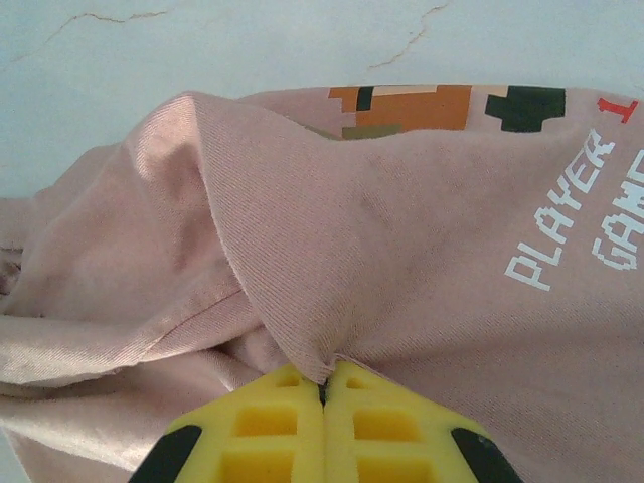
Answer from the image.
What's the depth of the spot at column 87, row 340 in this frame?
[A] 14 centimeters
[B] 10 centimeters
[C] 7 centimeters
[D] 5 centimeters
A
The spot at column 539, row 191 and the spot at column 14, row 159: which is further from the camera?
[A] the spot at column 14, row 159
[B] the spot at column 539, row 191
A
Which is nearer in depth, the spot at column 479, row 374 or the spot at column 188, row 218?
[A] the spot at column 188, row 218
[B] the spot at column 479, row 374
B
